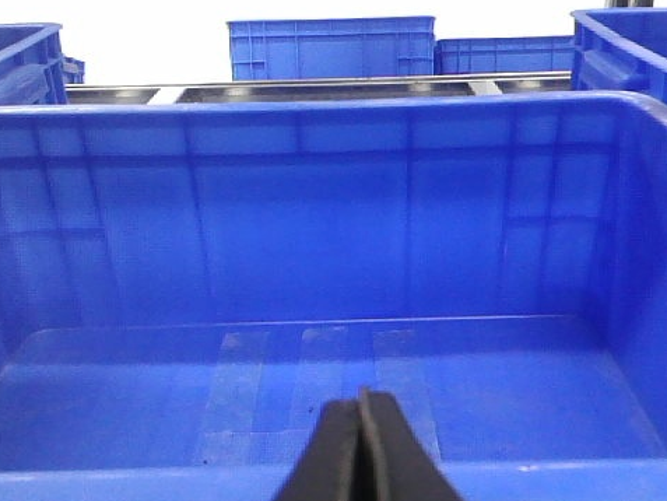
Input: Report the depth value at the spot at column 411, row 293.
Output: About 0.463 m.
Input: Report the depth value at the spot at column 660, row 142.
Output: About 0.362 m.
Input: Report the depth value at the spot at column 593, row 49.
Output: About 0.610 m.
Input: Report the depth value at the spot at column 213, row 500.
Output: About 0.145 m.
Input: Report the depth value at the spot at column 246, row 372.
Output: About 0.432 m.
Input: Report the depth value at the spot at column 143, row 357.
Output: About 0.451 m.
